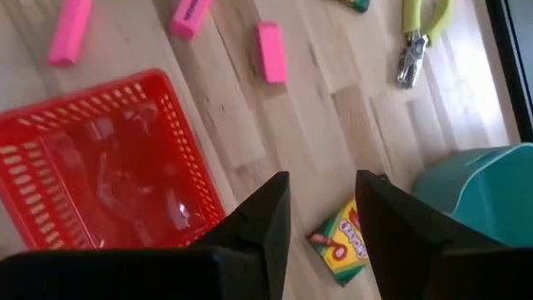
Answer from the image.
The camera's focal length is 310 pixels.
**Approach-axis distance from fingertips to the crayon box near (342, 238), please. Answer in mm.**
175

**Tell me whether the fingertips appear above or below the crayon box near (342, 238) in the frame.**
above

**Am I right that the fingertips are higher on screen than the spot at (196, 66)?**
no

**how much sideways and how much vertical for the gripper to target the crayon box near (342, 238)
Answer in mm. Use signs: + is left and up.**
(-37, -171)

